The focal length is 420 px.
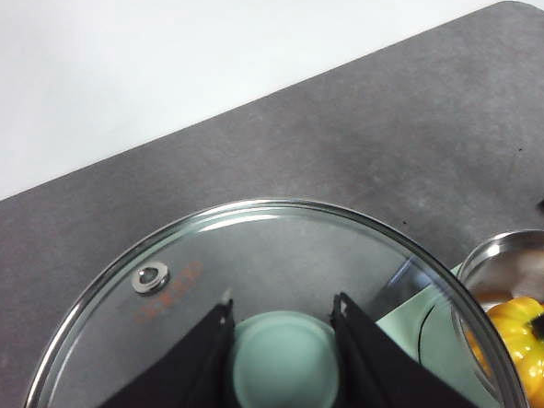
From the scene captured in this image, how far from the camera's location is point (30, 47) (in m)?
0.418

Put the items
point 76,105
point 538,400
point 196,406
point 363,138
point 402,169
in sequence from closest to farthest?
point 196,406 → point 538,400 → point 76,105 → point 402,169 → point 363,138

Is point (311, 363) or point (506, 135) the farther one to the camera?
point (506, 135)

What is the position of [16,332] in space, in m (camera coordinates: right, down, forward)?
(-0.249, 0.126, 0.414)

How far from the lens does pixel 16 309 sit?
428mm

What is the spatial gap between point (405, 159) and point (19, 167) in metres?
0.477

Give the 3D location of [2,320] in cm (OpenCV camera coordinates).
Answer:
(-26.6, 11.6, 42.1)

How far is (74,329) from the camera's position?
0.143 metres

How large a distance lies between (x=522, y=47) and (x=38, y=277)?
2.685 feet

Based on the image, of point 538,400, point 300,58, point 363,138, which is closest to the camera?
point 538,400

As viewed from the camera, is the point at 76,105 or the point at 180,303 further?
the point at 76,105

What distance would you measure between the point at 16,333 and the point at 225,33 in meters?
0.407

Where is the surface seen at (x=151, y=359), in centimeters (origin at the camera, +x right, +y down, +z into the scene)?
(-4.0, 5.2, 13.9)

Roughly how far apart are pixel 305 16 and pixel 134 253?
52.2cm

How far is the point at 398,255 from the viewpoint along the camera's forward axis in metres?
0.160

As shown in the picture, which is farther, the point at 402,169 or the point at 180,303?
the point at 402,169

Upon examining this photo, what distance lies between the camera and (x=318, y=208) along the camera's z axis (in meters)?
0.170

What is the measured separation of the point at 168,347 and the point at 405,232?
39.6 centimetres

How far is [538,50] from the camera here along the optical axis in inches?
28.45

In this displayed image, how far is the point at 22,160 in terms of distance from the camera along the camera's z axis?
495 mm

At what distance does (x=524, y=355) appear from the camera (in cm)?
29.2

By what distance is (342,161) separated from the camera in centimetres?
55.7

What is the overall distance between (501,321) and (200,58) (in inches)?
17.32
